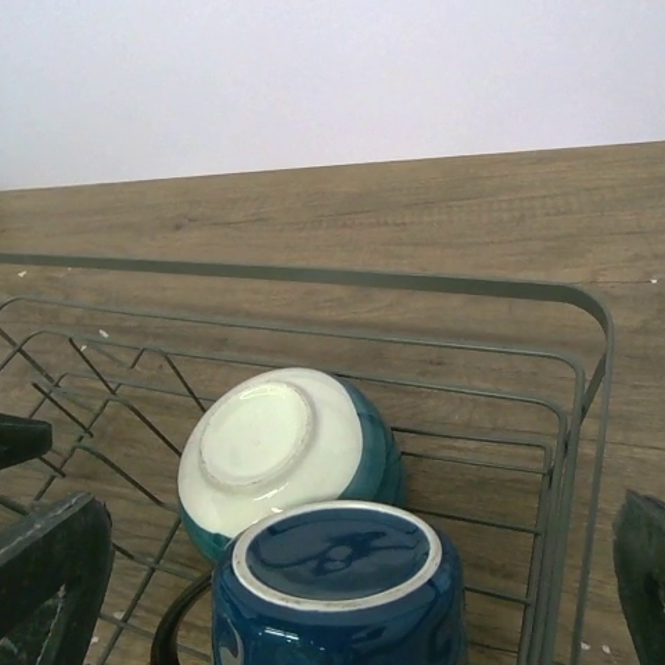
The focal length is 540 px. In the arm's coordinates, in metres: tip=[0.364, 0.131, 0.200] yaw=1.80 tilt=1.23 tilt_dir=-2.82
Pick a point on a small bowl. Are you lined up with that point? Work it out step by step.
Small bowl: pixel (293, 437)
Where the gripper would land if lowered straight down: (431, 650)
Error right in the picture ≈ -0.056 m
Error up in the picture ≈ 0.092 m
Picture right, in the arm's axes = (cos(yaw), sin(yaw)) = (cos(1.80), sin(1.80)) = (-0.227, 0.974)
Picture up, in the arm's axes = (-sin(yaw), cos(yaw)) = (-0.974, -0.227)
Move = error right × picture right + error up × picture up = -0.056 × (-0.227, 0.974) + 0.092 × (-0.974, -0.227) = (-0.077, -0.075) m
Target = tip + move = (0.364, 0.131) + (-0.077, -0.075) = (0.287, 0.056) m
Length of the move = √((-0.077)² + (-0.075)²) = 0.107 m
Lined up (within 0.02 m)? 0.107 ≥ 0.02, so no
